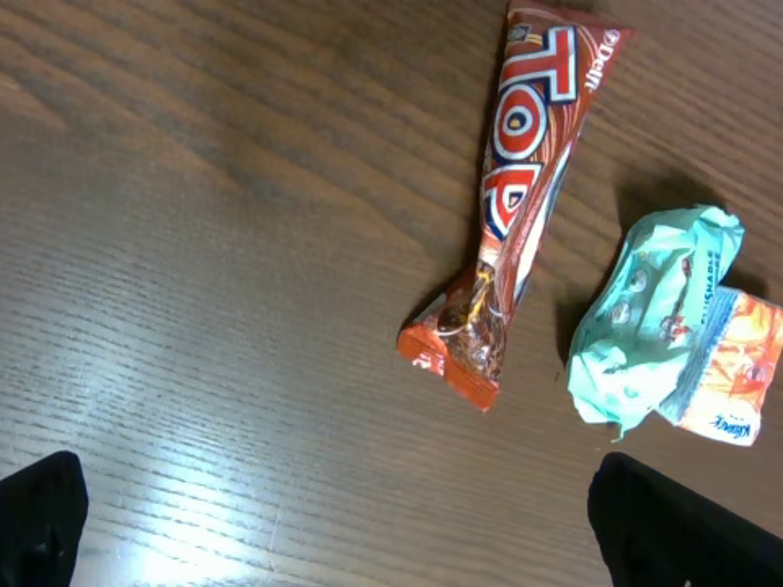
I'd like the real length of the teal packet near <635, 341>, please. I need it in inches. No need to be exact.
About 4 inches.
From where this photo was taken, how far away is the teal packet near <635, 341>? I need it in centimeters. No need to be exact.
Its depth is about 24 centimeters.
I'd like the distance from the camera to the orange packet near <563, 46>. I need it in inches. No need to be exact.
That's 8 inches.
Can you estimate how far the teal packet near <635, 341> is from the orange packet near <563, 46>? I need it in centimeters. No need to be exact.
They're about 13 centimeters apart.
